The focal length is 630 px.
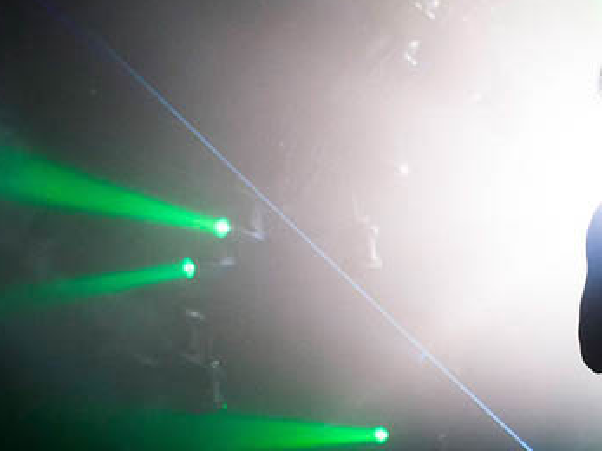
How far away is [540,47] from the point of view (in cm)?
569

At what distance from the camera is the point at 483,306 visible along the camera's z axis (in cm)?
770

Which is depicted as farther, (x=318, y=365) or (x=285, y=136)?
(x=318, y=365)

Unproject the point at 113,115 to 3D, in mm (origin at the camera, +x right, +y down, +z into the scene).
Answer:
(-1649, -1031, 6283)

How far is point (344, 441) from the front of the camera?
9.11 metres

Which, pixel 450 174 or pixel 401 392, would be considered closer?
pixel 450 174

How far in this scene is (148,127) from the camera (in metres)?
6.37

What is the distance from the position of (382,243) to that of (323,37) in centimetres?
251

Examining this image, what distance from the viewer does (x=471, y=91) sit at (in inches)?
234

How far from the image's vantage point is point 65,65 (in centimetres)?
598

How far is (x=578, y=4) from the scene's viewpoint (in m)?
5.29

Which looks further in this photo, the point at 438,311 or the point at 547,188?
the point at 438,311

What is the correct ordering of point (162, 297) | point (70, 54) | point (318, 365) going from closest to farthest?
point (70, 54) < point (162, 297) < point (318, 365)

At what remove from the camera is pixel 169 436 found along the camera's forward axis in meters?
8.22

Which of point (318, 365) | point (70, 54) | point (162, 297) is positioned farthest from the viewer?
point (318, 365)

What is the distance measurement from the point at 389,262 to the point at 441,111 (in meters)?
2.05

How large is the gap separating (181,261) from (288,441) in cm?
353

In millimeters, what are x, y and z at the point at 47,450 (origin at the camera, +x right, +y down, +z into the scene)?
(-2599, 2388, 7709)

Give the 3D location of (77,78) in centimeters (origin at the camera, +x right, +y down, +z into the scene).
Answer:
(-189, -131, 605)

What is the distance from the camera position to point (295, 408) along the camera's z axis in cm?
894

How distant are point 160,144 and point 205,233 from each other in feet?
3.17

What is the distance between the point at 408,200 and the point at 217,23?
105 inches

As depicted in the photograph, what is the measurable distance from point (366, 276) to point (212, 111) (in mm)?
2458
